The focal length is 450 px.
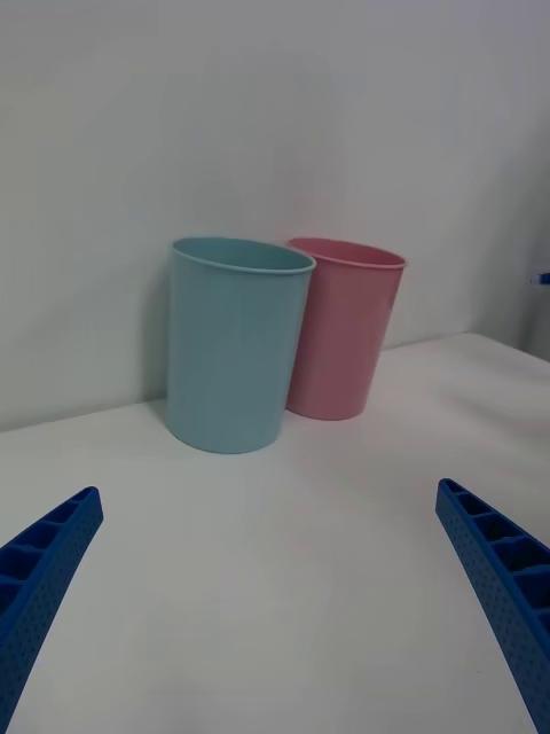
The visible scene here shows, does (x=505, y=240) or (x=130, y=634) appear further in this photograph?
(x=505, y=240)

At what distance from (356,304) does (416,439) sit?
20.0 centimetres

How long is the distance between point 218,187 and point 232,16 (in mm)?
175

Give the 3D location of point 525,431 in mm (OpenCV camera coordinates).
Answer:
(365, 90, 649)

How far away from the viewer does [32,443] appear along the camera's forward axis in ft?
1.60

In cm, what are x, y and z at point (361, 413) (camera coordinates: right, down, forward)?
(12.6, 6.3, 64.5)

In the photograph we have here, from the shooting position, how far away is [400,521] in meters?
0.45

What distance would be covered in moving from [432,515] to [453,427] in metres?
0.21

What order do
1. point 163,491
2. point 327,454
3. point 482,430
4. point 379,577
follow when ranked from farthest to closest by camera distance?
point 482,430 → point 327,454 → point 163,491 → point 379,577

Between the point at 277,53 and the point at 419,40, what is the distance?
10.24 inches

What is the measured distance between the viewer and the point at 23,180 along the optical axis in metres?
0.44

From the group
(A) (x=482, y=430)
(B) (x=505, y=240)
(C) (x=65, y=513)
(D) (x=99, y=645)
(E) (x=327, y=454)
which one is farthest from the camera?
(B) (x=505, y=240)

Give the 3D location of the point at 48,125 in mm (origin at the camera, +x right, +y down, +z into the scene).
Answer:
(-217, -235, 431)

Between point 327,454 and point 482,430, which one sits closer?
point 327,454

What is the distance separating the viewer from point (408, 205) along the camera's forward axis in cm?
77.3

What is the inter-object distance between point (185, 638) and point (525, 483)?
42.3 centimetres

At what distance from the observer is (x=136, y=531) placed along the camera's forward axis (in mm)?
394

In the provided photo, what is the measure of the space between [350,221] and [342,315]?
22.3 cm

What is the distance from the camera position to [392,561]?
399 mm

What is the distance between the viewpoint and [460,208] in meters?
0.86

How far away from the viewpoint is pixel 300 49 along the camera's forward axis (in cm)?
54.5

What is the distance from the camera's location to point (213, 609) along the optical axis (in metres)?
0.34

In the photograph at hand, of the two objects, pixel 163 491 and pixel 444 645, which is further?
pixel 163 491
